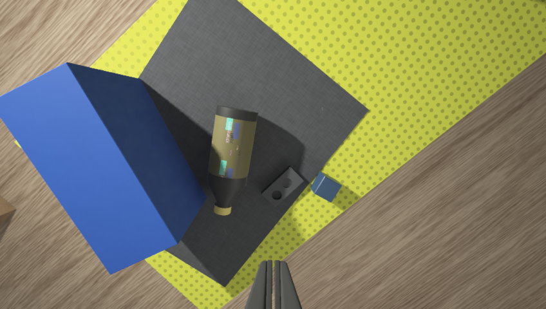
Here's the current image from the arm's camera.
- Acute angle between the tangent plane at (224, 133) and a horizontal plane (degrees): 20
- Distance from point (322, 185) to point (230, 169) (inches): 6.6
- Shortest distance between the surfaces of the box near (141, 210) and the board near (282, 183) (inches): 4.1
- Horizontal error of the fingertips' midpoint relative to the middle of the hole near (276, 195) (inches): 3.8
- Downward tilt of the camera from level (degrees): 79
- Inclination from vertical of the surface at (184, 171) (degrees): 0
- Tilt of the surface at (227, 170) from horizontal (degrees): 3
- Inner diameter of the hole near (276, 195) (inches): 0.8
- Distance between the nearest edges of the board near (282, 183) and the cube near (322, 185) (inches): 0.8
